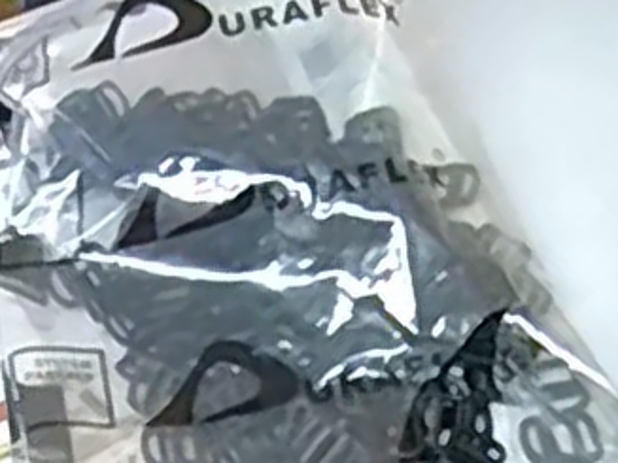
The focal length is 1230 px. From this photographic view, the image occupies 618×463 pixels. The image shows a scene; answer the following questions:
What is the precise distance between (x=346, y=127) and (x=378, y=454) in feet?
0.676

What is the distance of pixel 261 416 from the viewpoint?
0.555 meters

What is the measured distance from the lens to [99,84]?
2.265ft

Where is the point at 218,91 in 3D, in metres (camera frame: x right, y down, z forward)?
(-0.051, -0.078, 0.693)

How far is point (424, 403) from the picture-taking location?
1.844 feet

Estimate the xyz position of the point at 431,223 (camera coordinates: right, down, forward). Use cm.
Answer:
(5.6, -0.3, 56.2)

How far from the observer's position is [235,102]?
0.685m

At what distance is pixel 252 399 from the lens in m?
0.549

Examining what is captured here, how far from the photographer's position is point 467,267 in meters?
0.558

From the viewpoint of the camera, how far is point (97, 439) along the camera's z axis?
56.6 cm

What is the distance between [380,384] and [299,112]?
183mm

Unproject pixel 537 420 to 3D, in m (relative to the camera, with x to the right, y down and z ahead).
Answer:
(0.107, 0.089, 0.580)

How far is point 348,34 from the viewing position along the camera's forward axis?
670mm

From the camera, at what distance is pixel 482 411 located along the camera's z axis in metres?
0.568
